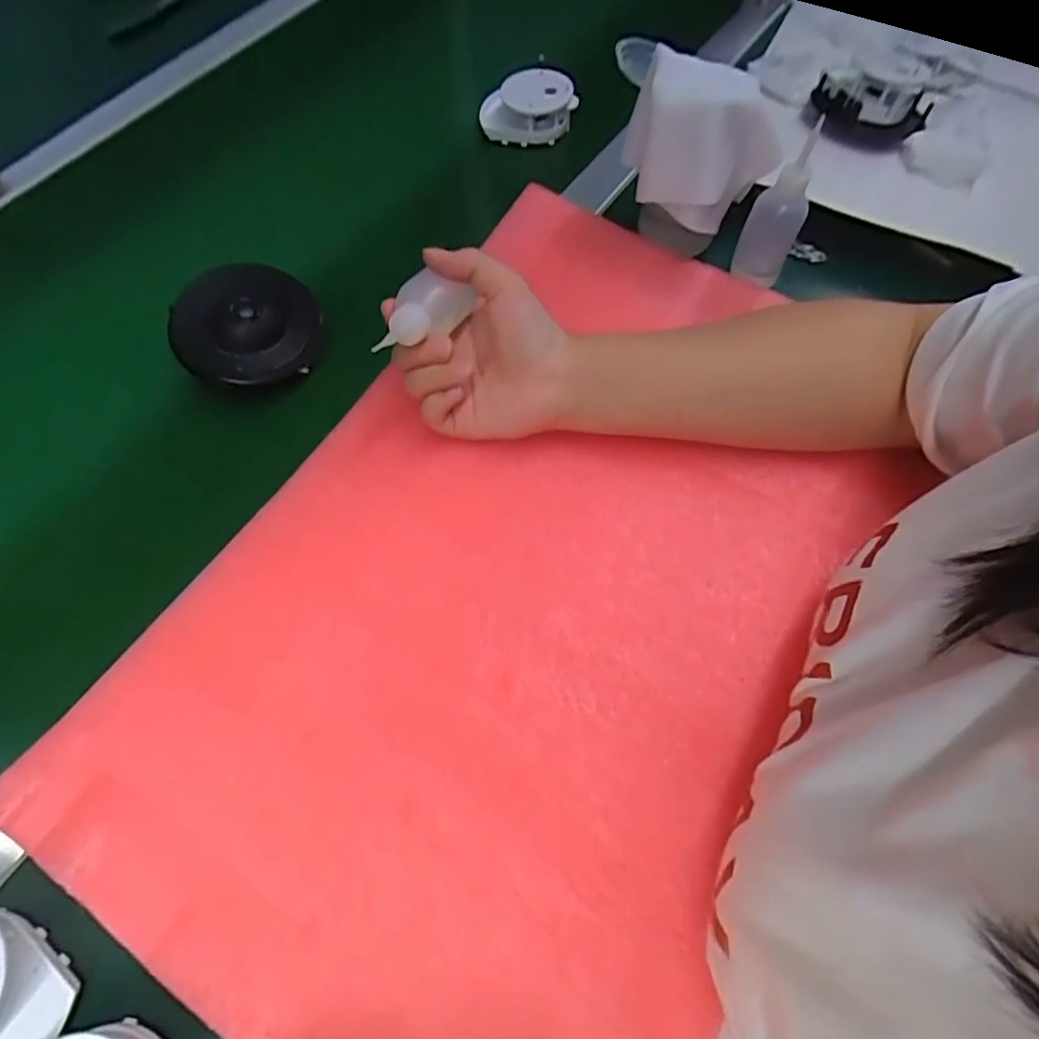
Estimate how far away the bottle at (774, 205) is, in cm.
42.5
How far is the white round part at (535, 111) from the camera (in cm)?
53.6
